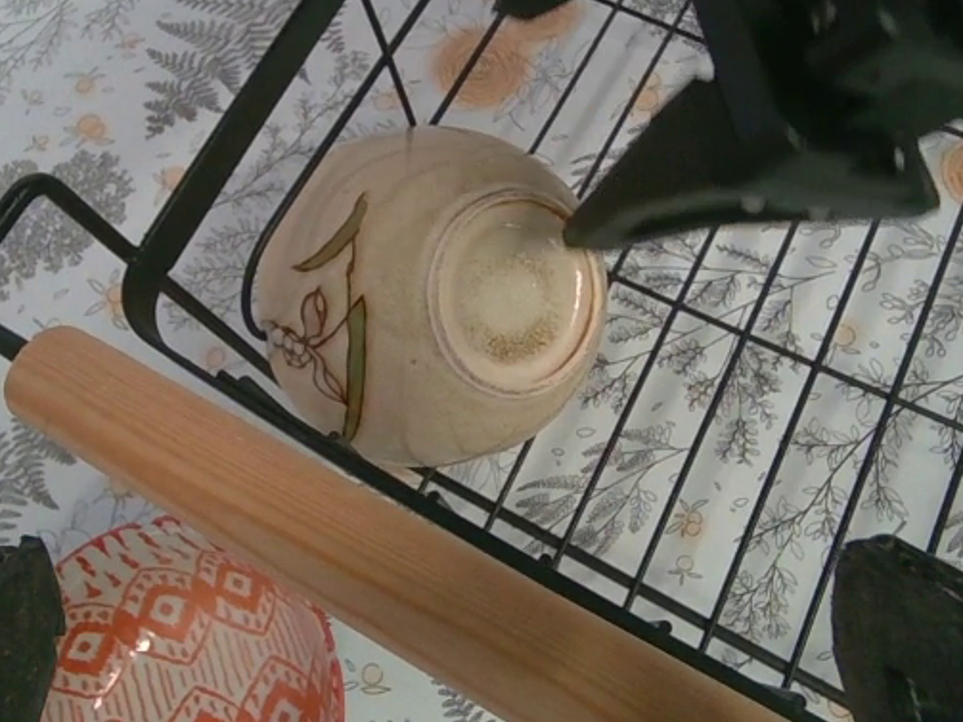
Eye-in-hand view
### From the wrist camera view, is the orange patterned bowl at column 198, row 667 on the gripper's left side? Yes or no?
yes

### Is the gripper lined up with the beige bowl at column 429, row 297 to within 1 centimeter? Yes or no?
no

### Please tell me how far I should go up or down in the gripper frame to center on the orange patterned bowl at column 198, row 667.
The gripper should go 7.0 inches down.

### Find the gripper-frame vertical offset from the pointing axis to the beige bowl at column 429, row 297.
You'd move 1.1 inches down.

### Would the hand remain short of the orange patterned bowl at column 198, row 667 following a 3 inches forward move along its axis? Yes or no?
yes

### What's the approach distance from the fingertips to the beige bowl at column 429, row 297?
That'd be 5.3 inches.

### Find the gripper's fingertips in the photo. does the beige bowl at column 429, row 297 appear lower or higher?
The beige bowl at column 429, row 297 is higher in the photo.

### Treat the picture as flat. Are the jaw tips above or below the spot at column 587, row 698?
The jaw tips appear above the spot at column 587, row 698 in the picture.

